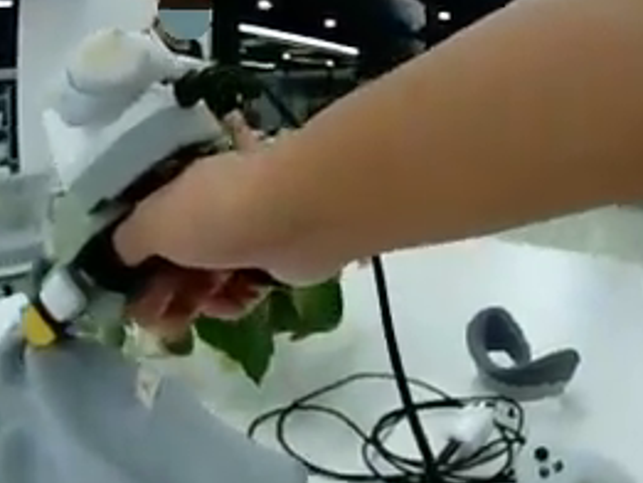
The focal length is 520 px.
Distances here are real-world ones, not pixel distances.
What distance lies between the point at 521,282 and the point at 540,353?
0.425 m

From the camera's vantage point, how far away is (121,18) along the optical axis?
9.728ft

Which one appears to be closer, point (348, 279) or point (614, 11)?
point (614, 11)

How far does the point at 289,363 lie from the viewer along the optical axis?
74.7 centimetres

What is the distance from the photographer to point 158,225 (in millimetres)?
217

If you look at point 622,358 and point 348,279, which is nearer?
point 622,358

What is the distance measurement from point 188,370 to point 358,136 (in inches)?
24.75

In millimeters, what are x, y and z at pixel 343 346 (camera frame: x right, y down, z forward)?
(34, 164, 812)

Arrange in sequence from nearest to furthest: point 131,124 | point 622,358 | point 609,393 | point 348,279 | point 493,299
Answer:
point 131,124 < point 609,393 < point 622,358 < point 493,299 < point 348,279

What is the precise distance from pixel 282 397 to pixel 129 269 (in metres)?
0.439

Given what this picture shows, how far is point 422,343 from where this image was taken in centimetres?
83.0

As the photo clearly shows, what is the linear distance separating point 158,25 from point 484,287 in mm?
1183

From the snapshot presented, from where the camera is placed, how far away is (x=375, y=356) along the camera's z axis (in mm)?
782

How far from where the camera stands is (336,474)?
1.616 ft

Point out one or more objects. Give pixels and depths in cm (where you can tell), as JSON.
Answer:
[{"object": "white controller", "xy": [562, 476], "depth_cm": 43.7}, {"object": "black cable coil", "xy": [385, 432]}, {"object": "grey headset", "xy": [516, 351]}]

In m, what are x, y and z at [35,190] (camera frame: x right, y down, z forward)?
(-1.486, -0.293, 2.441)

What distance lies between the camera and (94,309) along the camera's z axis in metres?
0.257

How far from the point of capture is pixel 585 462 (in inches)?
17.29
